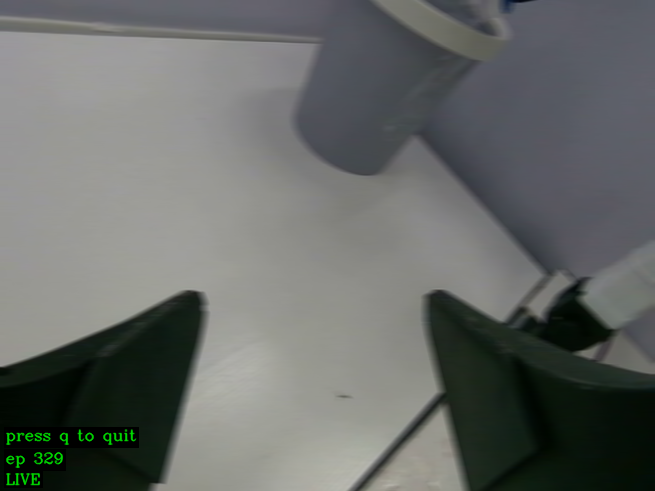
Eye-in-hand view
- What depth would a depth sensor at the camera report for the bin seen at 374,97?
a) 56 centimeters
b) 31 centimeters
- a)
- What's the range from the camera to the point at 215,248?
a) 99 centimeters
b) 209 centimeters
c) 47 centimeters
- c)
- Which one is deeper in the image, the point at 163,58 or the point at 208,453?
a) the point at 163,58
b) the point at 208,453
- a)
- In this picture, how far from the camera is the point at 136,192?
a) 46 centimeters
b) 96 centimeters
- a)
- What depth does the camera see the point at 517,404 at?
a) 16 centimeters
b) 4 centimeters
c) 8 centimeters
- c)
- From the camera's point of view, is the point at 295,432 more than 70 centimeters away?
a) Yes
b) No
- b)
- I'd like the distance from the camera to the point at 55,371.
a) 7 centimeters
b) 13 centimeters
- a)
